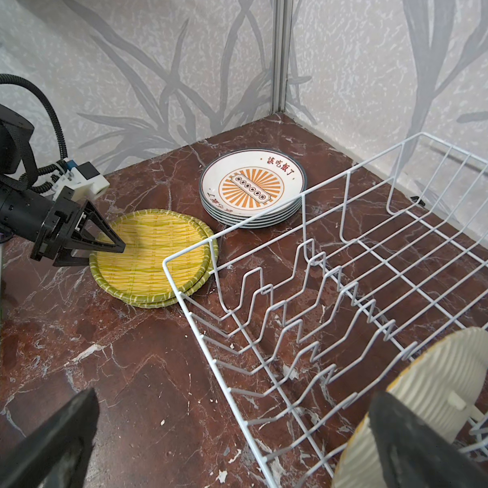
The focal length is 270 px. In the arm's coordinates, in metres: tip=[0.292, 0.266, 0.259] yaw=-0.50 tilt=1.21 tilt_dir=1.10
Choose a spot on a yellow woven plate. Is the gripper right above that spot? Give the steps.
Yellow woven plate: pixel (157, 232)
Where the gripper would land: (248, 478)
Offset right in the image ~ -0.147 m
Offset up in the image ~ 0.307 m
Image right, in the arm's axes = (cos(yaw), sin(yaw)) = (cos(-0.50), sin(-0.50)) = (0.878, -0.479)
Image up, in the arm's axes = (-sin(yaw), cos(yaw)) = (0.479, 0.878)
Move = offset right * image right + offset up * image up = -0.147 * (0.878, -0.479) + 0.307 * (0.479, 0.878) = (0.018, 0.340) m
Goal = tip + move = (0.292, 0.266) + (0.018, 0.340) = (0.310, 0.606) m
Distance to move = sqrt(0.018**2 + 0.340**2) = 0.340 m
Lined up (within 0.02 m)? 0.340 >= 0.02, so no
